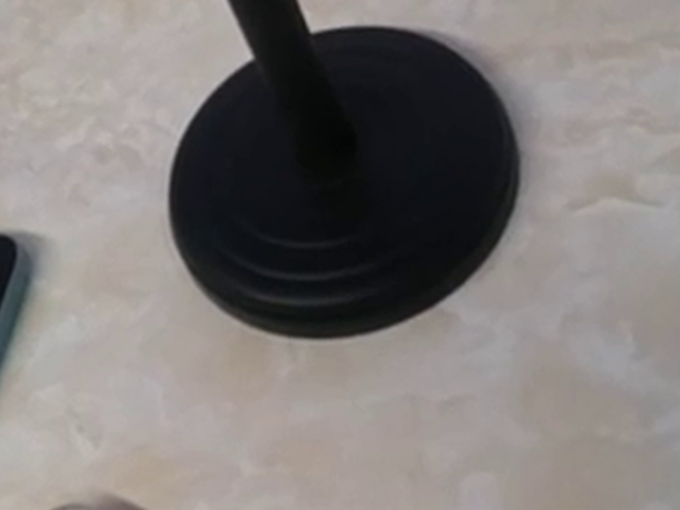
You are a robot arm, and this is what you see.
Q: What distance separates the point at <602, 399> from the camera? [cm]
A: Looks like 33.1 centimetres.
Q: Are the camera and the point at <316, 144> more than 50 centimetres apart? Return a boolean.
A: False
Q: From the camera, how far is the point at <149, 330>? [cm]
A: 37.9 centimetres or so.
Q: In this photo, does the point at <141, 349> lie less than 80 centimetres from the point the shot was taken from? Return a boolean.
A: True
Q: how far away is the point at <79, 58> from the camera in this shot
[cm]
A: 45.3 centimetres or so.
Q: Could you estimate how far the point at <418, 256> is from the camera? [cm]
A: Close to 35.4 centimetres.
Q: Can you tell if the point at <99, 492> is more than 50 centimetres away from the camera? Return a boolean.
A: False
